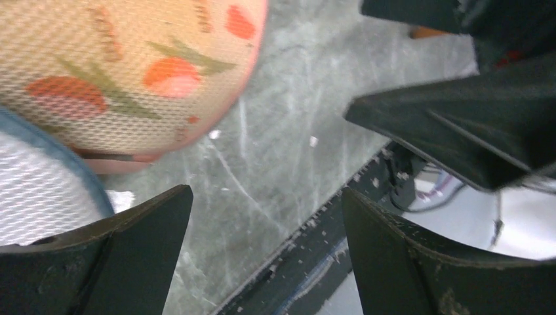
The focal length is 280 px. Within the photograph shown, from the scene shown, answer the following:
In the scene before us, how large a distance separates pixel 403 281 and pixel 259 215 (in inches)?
7.48

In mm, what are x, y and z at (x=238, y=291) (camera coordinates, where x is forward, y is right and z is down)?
(261, -36, 123)

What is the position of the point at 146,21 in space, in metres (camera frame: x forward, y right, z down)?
(0.133, -0.062, -0.065)

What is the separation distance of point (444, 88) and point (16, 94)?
0.569 ft

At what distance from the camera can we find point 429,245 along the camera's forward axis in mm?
76

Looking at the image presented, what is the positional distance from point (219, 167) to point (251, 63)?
0.086 meters

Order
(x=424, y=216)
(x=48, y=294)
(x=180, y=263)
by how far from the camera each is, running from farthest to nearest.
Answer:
1. (x=424, y=216)
2. (x=180, y=263)
3. (x=48, y=294)

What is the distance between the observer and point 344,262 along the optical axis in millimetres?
347

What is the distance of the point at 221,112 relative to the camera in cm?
17.9

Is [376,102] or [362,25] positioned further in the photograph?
[362,25]

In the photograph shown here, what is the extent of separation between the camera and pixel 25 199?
0.390ft

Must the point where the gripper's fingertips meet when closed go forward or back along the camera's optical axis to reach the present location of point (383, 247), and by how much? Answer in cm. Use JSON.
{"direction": "back", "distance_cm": 5.8}

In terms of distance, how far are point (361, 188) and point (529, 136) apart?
235mm

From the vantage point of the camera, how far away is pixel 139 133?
0.150m

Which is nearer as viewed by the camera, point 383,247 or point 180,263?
point 383,247

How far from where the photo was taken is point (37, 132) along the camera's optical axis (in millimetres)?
110

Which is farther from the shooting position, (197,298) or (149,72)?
(197,298)

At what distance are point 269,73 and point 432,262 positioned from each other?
20.4cm

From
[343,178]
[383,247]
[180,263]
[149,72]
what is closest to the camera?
[383,247]

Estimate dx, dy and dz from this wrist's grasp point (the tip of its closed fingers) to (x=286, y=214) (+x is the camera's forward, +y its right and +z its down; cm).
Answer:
(13.1, 1.5, 3.7)

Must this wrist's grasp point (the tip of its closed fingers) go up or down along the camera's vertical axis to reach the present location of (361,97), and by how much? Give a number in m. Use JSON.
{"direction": "up", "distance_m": 0.047}

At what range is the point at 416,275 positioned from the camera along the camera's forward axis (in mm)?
71

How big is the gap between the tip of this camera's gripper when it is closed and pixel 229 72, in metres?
0.076

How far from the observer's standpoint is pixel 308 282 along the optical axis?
0.316 m

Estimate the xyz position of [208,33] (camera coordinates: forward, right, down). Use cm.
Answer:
(15.7, -3.8, -7.0)

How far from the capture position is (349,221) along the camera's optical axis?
0.133 meters

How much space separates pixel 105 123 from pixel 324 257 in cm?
27.0
